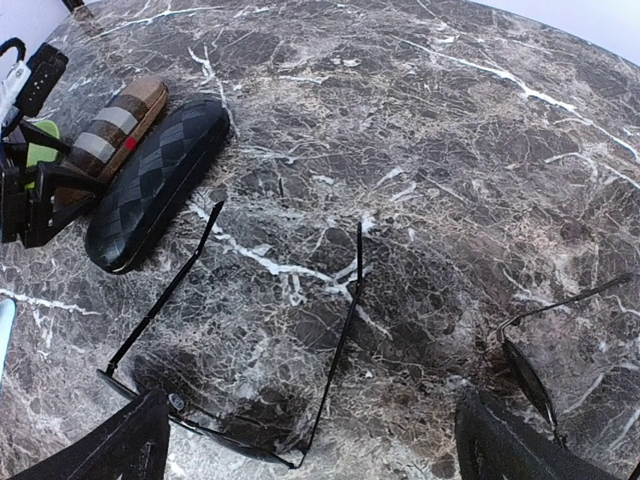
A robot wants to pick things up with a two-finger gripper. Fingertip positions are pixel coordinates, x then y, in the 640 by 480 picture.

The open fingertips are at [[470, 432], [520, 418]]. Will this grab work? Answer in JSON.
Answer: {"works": false, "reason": "finger_hits_object"}

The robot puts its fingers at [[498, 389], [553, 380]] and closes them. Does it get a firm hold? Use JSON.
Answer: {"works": true}

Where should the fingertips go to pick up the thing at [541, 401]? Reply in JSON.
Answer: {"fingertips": [[503, 388], [548, 376]]}

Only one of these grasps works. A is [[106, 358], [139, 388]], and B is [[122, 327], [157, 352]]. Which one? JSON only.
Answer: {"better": "B", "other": "off_balance"}

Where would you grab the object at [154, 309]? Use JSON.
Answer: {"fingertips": [[158, 285], [182, 304]]}

